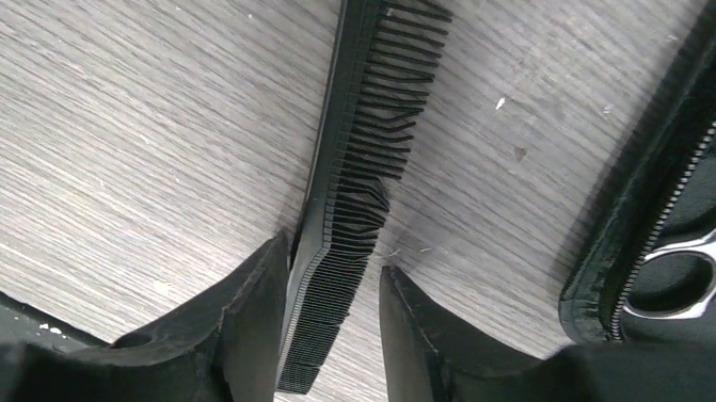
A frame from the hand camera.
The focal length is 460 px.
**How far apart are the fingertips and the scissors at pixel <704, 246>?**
Estimated at 0.102 m.

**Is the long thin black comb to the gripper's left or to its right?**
The long thin black comb? right.

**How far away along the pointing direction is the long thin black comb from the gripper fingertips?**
That'd be 0.020 m.

